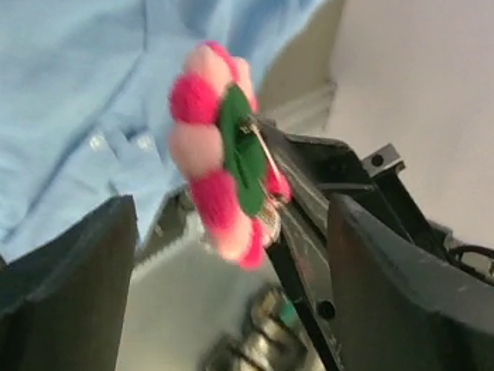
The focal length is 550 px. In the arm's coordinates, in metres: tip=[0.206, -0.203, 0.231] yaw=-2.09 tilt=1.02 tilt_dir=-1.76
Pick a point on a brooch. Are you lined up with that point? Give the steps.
Brooch: pixel (226, 157)
Going straight down, the gripper lands at: (220, 203)
Gap right in the image: about 0.013 m
Gap up in the image: about 0.006 m
Image right, in the arm's axes = (cos(yaw), sin(yaw)) = (cos(-2.09), sin(-2.09)) = (-0.496, -0.868)
Image up, in the arm's axes = (-sin(yaw), cos(yaw)) = (0.868, -0.496)
Move = gap right * image right + gap up * image up = 0.013 * (-0.496, -0.868) + 0.006 * (0.868, -0.496) = (-0.001, -0.014) m
Goal = tip + move = (0.206, -0.203) + (-0.001, -0.014) = (0.205, -0.217) m
Distance to move = sqrt((-0.001)^2 + (-0.014)^2) = 0.014 m
Lined up (within 0.02 m)? 0.014 < 0.02, so yes
